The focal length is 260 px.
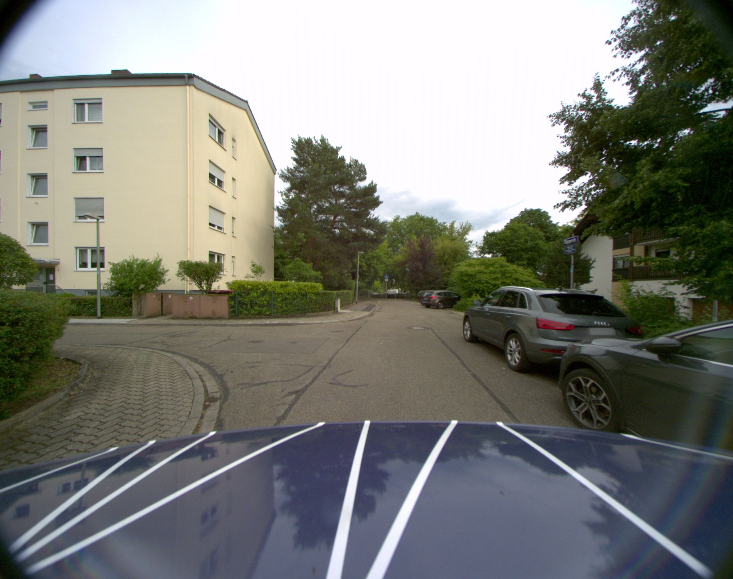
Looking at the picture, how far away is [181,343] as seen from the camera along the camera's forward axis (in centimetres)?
756

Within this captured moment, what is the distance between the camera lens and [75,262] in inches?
575

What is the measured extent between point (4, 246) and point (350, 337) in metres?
7.66

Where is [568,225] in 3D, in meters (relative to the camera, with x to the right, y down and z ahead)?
(28.62, -9.59, 36.75)

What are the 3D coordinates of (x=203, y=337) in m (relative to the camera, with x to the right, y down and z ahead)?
(-5.38, 1.49, 8.41)

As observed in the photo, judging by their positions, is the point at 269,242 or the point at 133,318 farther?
the point at 269,242

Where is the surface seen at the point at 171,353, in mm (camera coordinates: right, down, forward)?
(-4902, 1534, 6424)

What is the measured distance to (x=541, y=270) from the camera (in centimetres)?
2018

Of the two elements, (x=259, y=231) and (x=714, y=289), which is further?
(x=259, y=231)

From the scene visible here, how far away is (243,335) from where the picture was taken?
9.01 meters

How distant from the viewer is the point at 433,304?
67.9 feet

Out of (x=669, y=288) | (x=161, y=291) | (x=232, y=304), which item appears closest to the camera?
(x=669, y=288)

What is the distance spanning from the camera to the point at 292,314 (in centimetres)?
1248

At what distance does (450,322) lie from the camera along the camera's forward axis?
13.0 meters

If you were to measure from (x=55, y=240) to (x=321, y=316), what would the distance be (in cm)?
1586

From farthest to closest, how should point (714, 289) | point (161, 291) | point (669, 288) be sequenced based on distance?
point (161, 291) > point (669, 288) > point (714, 289)

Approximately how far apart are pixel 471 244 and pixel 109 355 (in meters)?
37.9

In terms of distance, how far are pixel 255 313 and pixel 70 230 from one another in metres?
12.8

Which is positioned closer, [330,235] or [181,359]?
[181,359]

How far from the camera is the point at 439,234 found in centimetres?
5172

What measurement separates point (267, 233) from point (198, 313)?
1395 centimetres

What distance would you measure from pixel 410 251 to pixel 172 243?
2747 cm

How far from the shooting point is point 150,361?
18.3 feet
